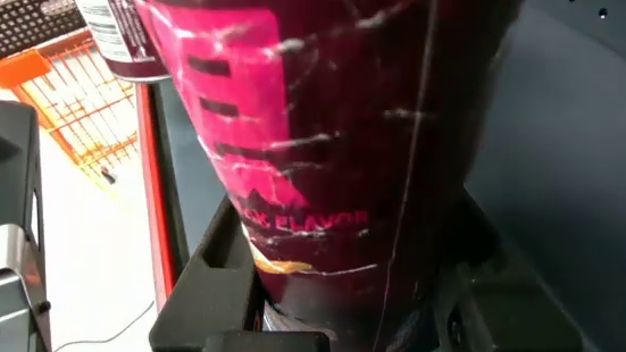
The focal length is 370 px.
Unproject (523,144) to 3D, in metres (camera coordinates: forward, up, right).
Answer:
(0.218, 0.019, 0.124)

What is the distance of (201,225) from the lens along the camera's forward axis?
191mm

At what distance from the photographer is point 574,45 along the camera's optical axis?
266 mm

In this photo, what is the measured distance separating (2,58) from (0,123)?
0.252 meters

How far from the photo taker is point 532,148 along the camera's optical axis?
21.5cm

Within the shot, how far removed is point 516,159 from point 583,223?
0.047 m

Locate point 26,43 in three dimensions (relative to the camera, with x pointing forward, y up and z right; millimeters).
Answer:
(629, 226, -488)

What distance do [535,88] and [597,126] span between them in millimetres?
44

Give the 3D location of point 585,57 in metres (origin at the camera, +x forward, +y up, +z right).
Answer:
(0.257, 0.084, 0.192)

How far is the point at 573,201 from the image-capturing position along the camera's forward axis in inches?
7.57

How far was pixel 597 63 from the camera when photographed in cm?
25.2

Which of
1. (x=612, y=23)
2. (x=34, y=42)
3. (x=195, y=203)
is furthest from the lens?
(x=34, y=42)

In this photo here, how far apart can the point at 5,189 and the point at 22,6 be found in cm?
37.7

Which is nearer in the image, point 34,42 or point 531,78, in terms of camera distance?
point 531,78

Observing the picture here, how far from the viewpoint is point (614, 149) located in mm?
210

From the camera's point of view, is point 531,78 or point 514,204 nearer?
point 514,204

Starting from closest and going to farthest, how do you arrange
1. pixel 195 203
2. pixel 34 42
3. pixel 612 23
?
pixel 195 203
pixel 612 23
pixel 34 42

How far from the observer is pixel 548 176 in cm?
20.3

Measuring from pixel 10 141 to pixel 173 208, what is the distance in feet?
1.268

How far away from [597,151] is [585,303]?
0.095 metres

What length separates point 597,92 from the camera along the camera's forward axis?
0.236m

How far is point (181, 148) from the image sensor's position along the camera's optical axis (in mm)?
215
